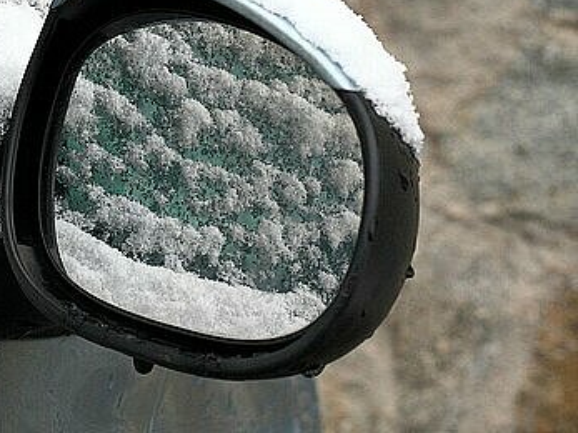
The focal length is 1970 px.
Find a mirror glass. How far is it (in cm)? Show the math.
Location: (207, 180)
Endpoints: (100, 47), (317, 313)
Span in pixels = √((317 - 100)² + (313 - 47)²) = 343 px
True span ≈ 17.3 cm
Distance from the camera = focal length · true span / span in pixels = 1970 · 17.3 / 343 = 99.4 cm
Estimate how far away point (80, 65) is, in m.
0.99
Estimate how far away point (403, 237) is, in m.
0.90
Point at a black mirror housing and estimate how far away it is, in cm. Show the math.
Location: (35, 162)
Endpoints: (35, 52), (365, 338)
Span in pixels = √((365 - 35)² + (338 - 52)²) = 437 px
True span ≈ 21.2 cm
Distance from the camera = focal length · true span / span in pixels = 1970 · 21.2 / 437 = 95.6 cm
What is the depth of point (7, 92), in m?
1.01
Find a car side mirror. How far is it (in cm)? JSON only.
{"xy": [209, 160], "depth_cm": 99.5}
